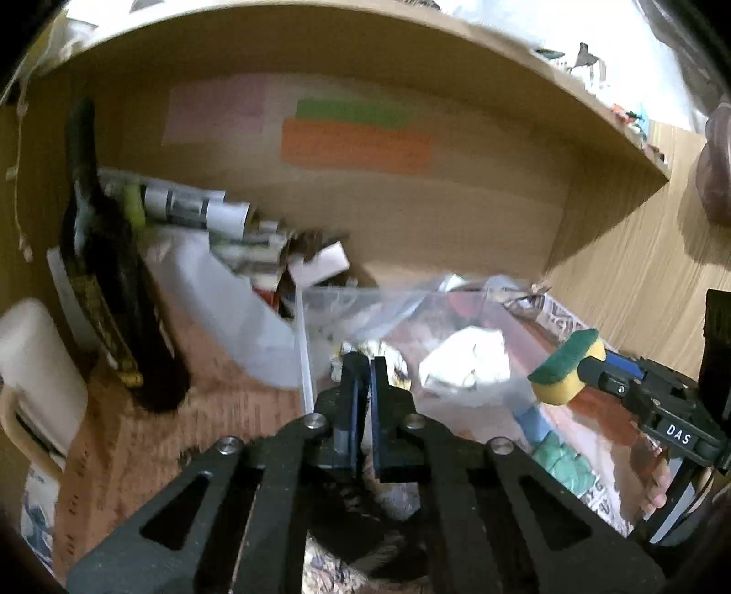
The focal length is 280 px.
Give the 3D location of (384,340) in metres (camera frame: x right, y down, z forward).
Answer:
(0.023, 0.056, 0.354)

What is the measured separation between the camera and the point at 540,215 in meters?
0.438

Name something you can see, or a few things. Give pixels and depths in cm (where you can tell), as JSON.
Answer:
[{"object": "white container", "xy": [32, 366]}, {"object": "bin", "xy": [366, 297], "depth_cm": 31.8}, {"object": "dark bottle", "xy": [114, 297]}]

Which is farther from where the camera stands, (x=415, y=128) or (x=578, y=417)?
(x=415, y=128)

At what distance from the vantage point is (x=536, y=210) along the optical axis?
1.413ft

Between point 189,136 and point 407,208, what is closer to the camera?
point 189,136

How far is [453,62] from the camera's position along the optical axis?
168 millimetres

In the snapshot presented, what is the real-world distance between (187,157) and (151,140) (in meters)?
0.068

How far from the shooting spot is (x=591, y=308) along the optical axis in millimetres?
384

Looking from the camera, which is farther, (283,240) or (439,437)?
(283,240)

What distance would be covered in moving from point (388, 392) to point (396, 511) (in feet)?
0.462

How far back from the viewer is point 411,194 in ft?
1.265

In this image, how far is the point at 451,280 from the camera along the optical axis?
1.555ft

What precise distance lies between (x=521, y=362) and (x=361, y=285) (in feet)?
0.875

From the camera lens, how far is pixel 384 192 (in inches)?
14.86

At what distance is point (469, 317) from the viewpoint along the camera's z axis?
39.0cm

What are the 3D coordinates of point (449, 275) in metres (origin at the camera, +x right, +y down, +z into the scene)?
(0.145, -0.035, 0.470)

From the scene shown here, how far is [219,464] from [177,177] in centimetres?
38.5
